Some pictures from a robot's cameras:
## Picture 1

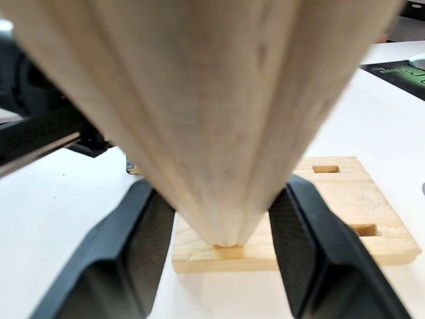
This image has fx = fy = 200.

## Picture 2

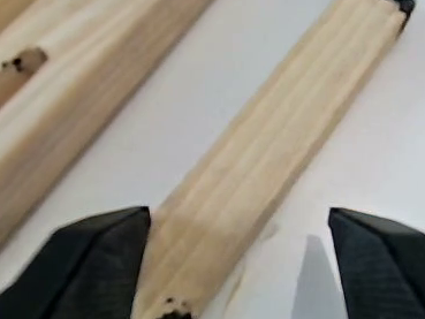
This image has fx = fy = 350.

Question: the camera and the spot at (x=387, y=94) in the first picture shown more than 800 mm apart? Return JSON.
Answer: {"result": false}

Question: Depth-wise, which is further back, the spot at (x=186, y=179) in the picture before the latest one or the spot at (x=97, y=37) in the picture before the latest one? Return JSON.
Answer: {"result": "spot at (x=186, y=179) in the picture before the latest one"}

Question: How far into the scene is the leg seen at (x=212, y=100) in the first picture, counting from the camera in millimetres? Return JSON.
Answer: {"result_mm": 44}

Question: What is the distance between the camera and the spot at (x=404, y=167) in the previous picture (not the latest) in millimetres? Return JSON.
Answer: {"result_mm": 258}

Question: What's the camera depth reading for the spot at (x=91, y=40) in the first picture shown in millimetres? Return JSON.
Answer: {"result_mm": 38}

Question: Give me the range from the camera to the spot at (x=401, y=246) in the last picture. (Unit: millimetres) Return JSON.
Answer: {"result_mm": 65}

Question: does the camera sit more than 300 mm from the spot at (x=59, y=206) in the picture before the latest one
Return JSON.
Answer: {"result": false}

